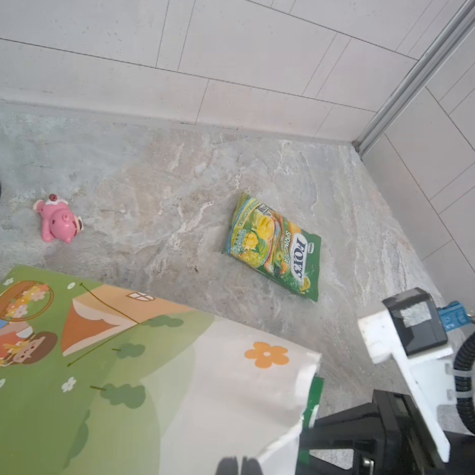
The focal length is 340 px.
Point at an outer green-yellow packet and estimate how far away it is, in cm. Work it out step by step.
Pixel: (280, 249)
Edges: (231, 220), (318, 270)
Size in pixels = √((318 − 231)² + (270 − 220)²) = 100 px
Actual size ≈ 17.0 cm
Depth = focal length × actual size / size in pixels = 340 × 17.0 / 100 = 57.8 cm
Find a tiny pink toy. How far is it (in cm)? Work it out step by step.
Pixel: (60, 224)
Edges: (50, 194), (66, 242)
Size in pixels = √((66 − 50)² + (242 − 194)²) = 51 px
Actual size ≈ 6.1 cm
Depth = focal length × actual size / size in pixels = 340 × 6.1 / 51 = 40.7 cm
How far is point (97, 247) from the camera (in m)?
0.439
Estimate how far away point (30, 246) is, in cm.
40.4
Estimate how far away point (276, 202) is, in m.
0.626
